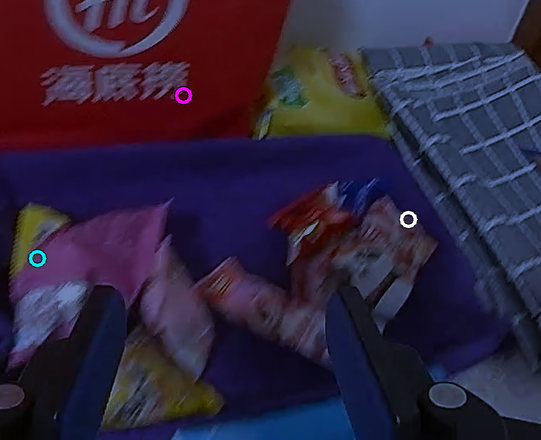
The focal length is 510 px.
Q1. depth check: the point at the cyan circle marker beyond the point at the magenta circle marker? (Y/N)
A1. N

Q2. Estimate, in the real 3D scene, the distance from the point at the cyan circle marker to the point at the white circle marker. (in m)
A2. 0.273 m

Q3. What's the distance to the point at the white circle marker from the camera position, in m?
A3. 0.393 m

